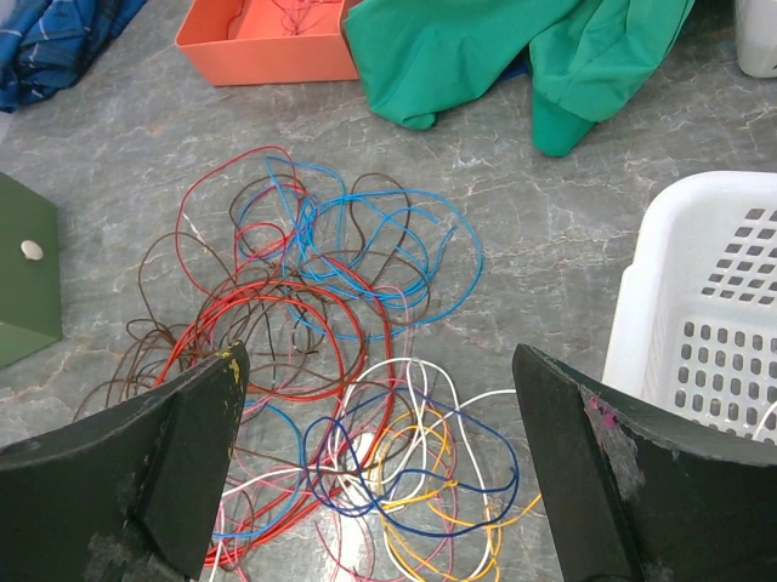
Which direction, right or left, would you tug the orange box located at column 238, row 41 to get it nearer the middle of the image? Answer: right
Suppose the orange box located at column 238, row 41 gets nudged to the left in the picture; would it end up more centred? Answer: no
